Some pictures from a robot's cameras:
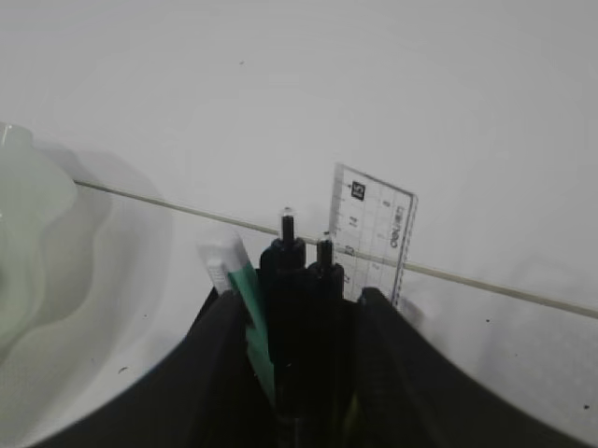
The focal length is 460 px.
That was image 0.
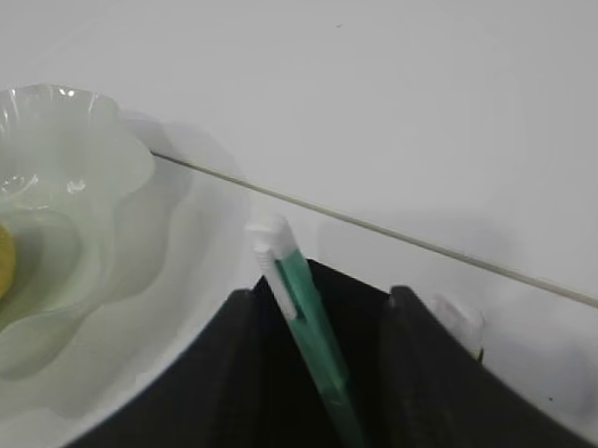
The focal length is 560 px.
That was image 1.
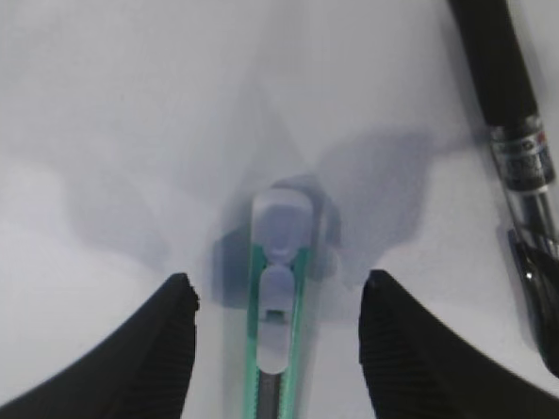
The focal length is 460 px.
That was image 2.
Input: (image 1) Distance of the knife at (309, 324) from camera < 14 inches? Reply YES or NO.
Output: YES
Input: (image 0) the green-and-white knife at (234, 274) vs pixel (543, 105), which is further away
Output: pixel (543, 105)
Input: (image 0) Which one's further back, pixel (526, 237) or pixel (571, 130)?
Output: pixel (571, 130)
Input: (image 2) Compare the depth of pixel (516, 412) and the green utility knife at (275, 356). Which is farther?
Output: green utility knife at (275, 356)
